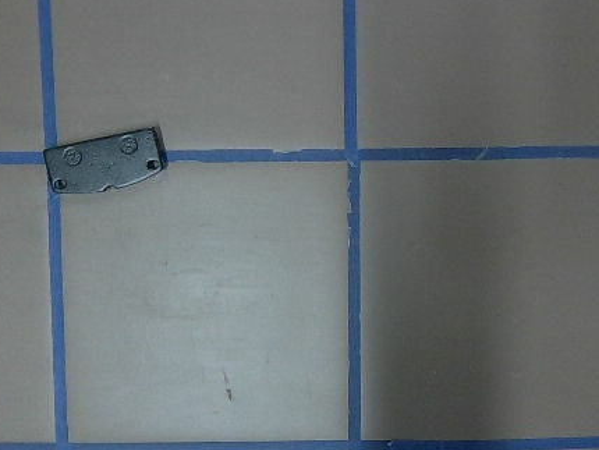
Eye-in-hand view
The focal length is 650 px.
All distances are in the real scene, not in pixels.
What is the distance between the spot at pixel (x=205, y=43) and the spot at pixel (x=293, y=99), measured point to point? -> 3.2 inches
What depth would a depth sensor at the camera report for the spot at pixel (x=109, y=134)? -> 20.7 inches
Is the spot at pixel (x=205, y=43) less than 8.3 inches from the camera? True or false? -> false
